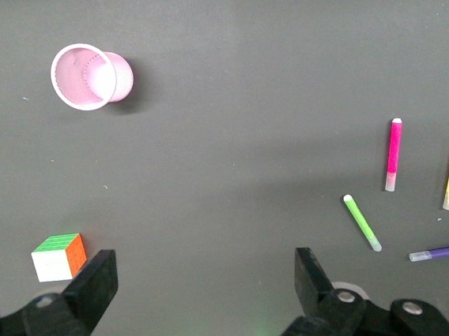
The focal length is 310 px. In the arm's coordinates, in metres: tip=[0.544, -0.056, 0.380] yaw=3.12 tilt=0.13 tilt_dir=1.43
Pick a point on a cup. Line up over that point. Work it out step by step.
Cup: pixel (91, 78)
Where the gripper would land: (223, 141)
Offset right in the image ~ -0.217 m
Offset up in the image ~ 0.112 m
Image right, in the arm's axes = (cos(yaw), sin(yaw)) = (cos(3.12), sin(3.12)) = (-1.000, 0.022)
Image up, in the arm's axes = (-sin(yaw), cos(yaw)) = (-0.022, -1.000)
Move = offset right * image right + offset up * image up = -0.217 * (-1.000, 0.022) + 0.112 * (-0.022, -1.000) = (0.215, -0.117) m
New position = tip + move = (0.544, -0.056) + (0.215, -0.117) = (0.759, -0.173) m
Length of the move = sqrt(0.215**2 + (-0.117)**2) = 0.245 m
Lined up already (within 0.02 m)? 0.245 >= 0.02, so no
